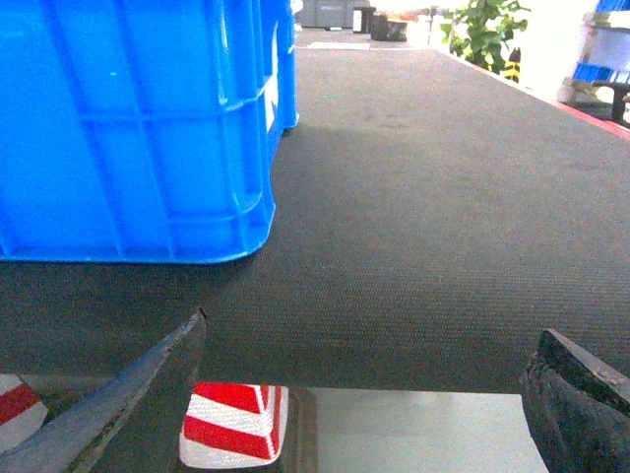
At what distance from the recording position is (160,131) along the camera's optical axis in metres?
0.196

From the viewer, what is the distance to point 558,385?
0.285 feet

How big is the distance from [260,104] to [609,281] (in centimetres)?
23.2

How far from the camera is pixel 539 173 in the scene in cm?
38.6

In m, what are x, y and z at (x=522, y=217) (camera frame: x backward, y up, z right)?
(-0.304, 0.021, 0.155)

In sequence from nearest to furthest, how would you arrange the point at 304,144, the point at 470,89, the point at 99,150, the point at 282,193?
the point at 99,150 < the point at 282,193 < the point at 304,144 < the point at 470,89

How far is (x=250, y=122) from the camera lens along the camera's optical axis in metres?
0.215

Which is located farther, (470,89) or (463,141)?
(470,89)

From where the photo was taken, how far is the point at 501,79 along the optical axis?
2.847 ft

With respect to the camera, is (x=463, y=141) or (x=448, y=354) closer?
(x=448, y=354)

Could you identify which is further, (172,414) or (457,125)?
(457,125)

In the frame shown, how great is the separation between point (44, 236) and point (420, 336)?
229mm

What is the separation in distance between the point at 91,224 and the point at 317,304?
0.465ft

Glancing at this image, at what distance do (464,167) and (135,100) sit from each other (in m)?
0.317

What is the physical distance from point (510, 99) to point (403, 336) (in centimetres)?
65.3

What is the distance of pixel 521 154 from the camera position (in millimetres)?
437

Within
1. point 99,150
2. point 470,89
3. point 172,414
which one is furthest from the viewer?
point 470,89

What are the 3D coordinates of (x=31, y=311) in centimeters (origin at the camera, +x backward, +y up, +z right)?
(-21.6, -3.7, -16.0)

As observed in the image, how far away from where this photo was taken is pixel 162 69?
181 mm

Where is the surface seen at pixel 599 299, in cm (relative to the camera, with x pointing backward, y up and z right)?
(-22.7, -3.2, 16.1)

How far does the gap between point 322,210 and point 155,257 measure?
0.417 feet

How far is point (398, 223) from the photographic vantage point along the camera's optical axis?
0.955ft

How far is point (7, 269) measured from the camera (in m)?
0.238
